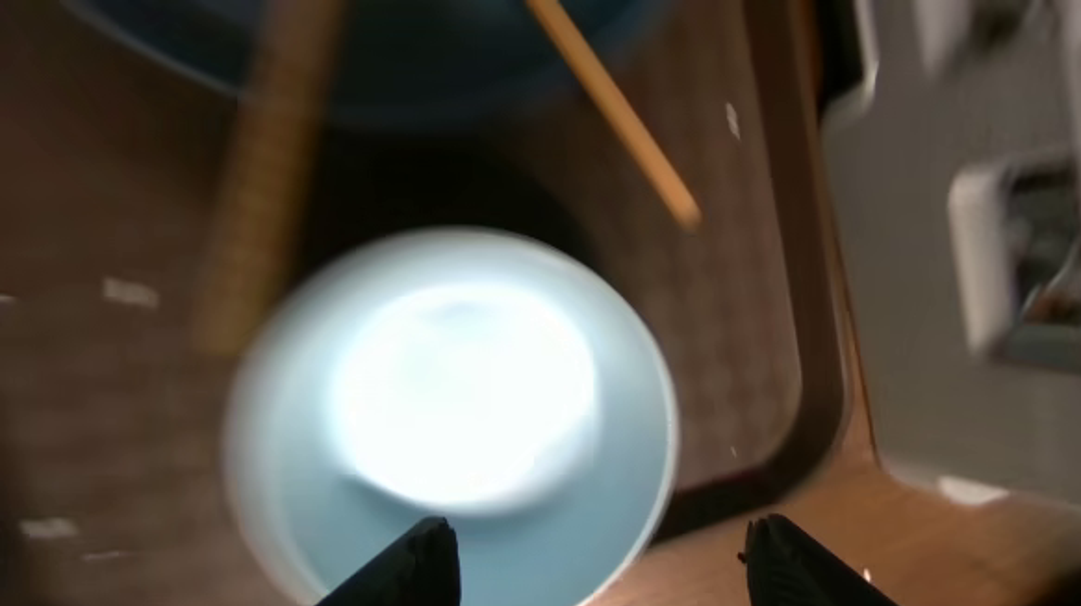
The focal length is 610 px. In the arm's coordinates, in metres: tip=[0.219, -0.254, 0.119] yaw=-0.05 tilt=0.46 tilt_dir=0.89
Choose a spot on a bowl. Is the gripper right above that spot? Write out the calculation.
Bowl: at (455, 395)
Going straight down, the gripper lands at: (495, 398)
Gap right in the image ≈ -0.014 m
Gap up in the image ≈ 0.001 m
Image right, in the arm's axes = (cos(yaw), sin(yaw)) = (cos(-0.05), sin(-0.05)) = (0.999, -0.050)
Image up, in the arm's axes = (-sin(yaw), cos(yaw)) = (0.050, 0.999)
Move = gap right · image right + gap up · image up = -0.014 · (0.999, -0.050) + 0.001 · (0.050, 0.999) = (-0.014, 0.002) m
Target = tip + move = (0.219, -0.254) + (-0.014, 0.002) = (0.205, -0.252) m
Length of the move = √((-0.014)² + 0.002²) = 0.014 m
Lined up (within 0.02 m)? 0.014 < 0.02, so yes
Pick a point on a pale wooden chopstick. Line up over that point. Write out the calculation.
Pale wooden chopstick: at (590, 73)
Going straight down, the gripper lands at: (495, 398)
Gap right in the image ≈ 0.018 m
Gap up in the image ≈ 0.097 m
Image right, in the arm's axes = (cos(yaw), sin(yaw)) = (cos(-0.05), sin(-0.05)) = (0.999, -0.050)
Image up, in the arm's axes = (-sin(yaw), cos(yaw)) = (0.050, 0.999)
Move = gap right · image right + gap up · image up = 0.018 · (0.999, -0.050) + 0.097 · (0.050, 0.999) = (0.023, 0.096) m
Target = tip + move = (0.219, -0.254) + (0.023, 0.096) = (0.242, -0.158) m
Length of the move = √(0.023² + 0.096²) = 0.099 m
Already lined up (within 0.02 m)? 0.099 ≥ 0.02, so no
